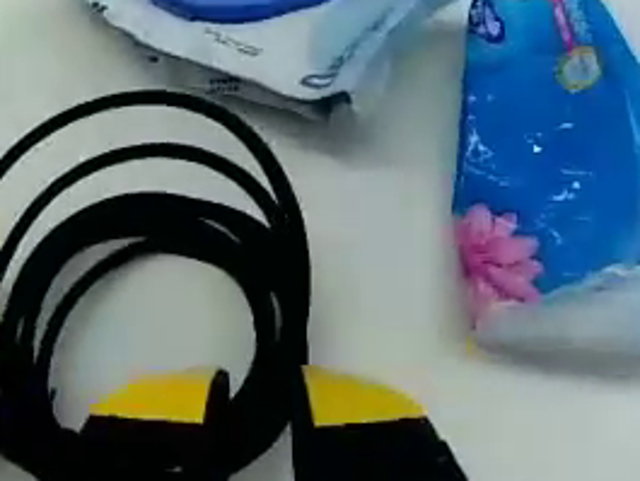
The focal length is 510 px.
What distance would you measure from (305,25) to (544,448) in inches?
7.19

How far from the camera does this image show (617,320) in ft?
0.44

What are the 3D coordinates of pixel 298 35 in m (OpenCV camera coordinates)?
(-0.008, -0.083, 0.197)

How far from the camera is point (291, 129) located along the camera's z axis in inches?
7.62

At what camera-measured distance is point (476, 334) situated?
154mm

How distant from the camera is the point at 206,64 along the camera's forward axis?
0.625 ft

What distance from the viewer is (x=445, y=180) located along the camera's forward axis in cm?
17.9

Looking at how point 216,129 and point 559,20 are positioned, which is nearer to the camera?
point 559,20

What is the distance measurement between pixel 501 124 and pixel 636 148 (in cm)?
4.8

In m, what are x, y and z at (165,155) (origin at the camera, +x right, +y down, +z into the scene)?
(-0.060, -0.032, 0.191)

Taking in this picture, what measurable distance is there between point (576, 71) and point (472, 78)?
0.127 feet

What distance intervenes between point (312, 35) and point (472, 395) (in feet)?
0.48

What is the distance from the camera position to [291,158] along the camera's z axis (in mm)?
188

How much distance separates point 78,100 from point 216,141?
77mm

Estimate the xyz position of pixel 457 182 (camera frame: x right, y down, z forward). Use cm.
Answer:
(4.6, -1.8, 16.5)

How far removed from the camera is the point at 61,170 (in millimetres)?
194

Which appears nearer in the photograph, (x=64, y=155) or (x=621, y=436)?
(x=621, y=436)

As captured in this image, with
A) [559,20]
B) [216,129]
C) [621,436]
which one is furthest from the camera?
[216,129]

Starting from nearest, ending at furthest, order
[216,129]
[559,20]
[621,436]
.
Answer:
1. [621,436]
2. [559,20]
3. [216,129]

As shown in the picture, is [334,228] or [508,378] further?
[334,228]

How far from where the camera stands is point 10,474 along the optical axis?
0.472 ft

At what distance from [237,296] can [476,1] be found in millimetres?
143

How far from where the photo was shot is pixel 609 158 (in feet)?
0.45
